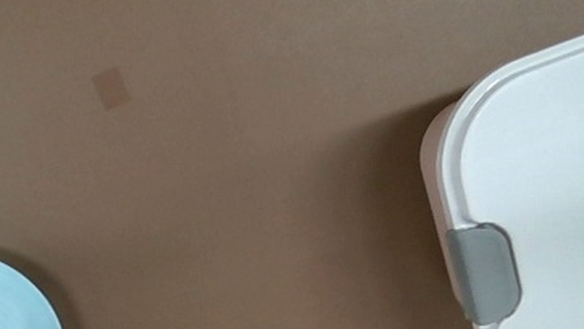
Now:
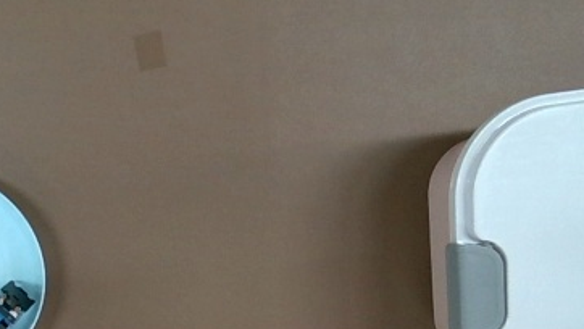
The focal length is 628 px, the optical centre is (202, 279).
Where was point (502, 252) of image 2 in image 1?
[503, 230]
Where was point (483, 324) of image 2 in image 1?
[498, 306]
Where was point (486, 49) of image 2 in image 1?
[451, 5]
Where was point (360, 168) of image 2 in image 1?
[347, 156]
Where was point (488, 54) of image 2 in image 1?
[453, 10]
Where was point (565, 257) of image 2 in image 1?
[570, 220]
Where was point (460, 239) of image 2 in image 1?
[458, 224]
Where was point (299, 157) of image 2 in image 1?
[283, 159]
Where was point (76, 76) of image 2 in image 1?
[45, 130]
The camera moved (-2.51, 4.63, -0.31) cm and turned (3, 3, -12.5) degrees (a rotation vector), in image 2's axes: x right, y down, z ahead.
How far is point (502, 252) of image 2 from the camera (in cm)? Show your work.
Match in image 1: (503, 230)
Lens distortion: small
Corrected for the turn = (503, 230) rotated by (-3, -3, 12.5) degrees = (464, 325)
Parallax in y = 325 - 252 = 73 px
Pixels from centre = 325 - 279 = 46 px
Depth = (focal length * move down - pixels from centre * move ahead) / parallax = (628 * 4.63 - 46 * (-0.31)) / 73 = (2907.64 - (-14.26)) / 73 = 2921.9 / 73 = 40.0 cm
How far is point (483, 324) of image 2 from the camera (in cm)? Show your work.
Match in image 1: (498, 306)
Lens distortion: small
Corrected for the turn = (498, 306) rotated by (-3, -3, 12.5) degrees = (445, 397)
Parallax in y = 397 - 324 = 73 px
Pixels from centre = 397 - 279 = 118 px
Depth = (focal length * move down - pixels from centre * move ahead) / parallax = (628 * 4.63 - 118 * (-0.31)) / 73 = (2907.64 - (-36.58)) / 73 = 2944.22 / 73 = 40.3 cm
